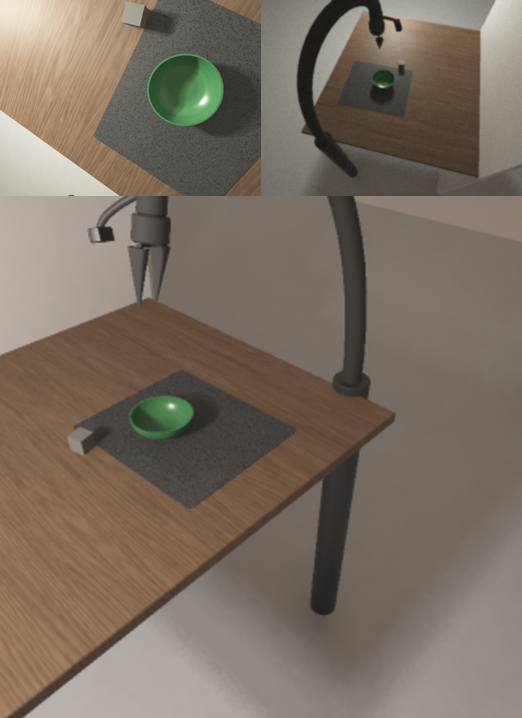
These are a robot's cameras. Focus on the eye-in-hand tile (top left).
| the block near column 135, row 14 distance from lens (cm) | 34 |
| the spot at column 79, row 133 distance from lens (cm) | 49 |
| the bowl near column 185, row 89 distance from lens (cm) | 38 |
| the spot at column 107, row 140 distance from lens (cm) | 46 |
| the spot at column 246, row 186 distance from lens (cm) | 39 |
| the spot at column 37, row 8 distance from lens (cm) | 44 |
